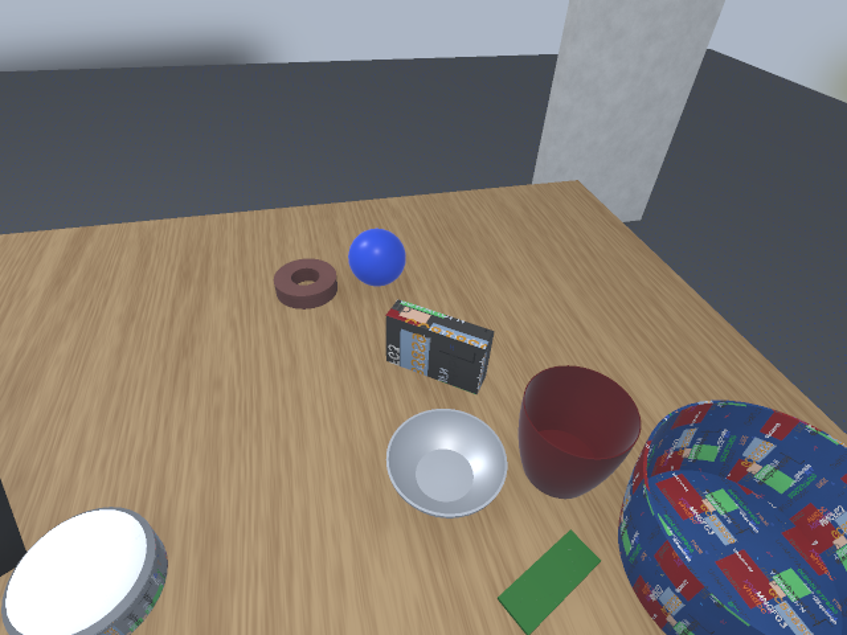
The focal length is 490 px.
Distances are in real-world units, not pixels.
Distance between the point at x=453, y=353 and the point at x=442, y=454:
8.9 centimeters
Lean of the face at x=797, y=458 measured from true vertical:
5 deg
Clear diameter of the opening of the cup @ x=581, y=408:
8.3 centimeters
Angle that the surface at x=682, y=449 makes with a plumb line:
8 deg
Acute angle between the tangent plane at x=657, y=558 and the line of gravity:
3 deg
